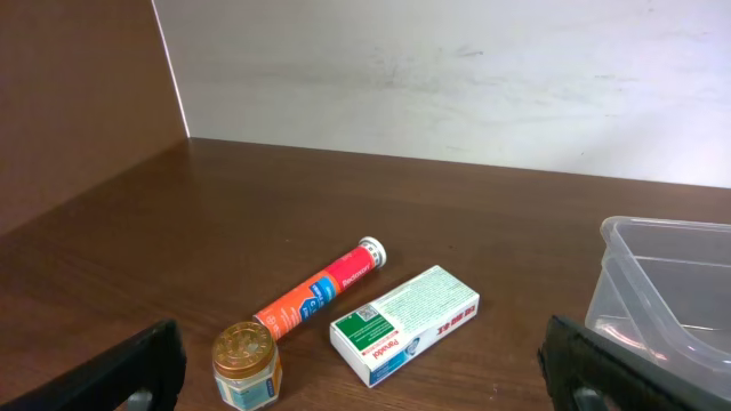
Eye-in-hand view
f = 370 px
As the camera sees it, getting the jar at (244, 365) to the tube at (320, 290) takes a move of 3.5 cm to the right, 2.6 cm up and 9.3 cm forward.
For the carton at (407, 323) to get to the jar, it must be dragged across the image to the left.
